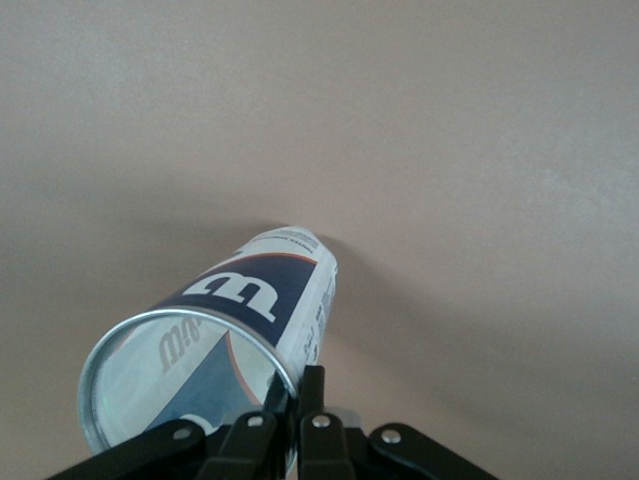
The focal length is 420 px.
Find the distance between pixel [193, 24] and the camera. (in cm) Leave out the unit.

34.0

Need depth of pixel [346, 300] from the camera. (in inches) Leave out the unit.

14.1

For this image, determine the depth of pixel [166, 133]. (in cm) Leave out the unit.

35.4

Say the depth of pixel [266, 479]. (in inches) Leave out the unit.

4.2

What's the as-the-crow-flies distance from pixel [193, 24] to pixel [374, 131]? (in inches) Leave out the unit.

6.7

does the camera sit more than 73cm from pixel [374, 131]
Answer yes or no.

no

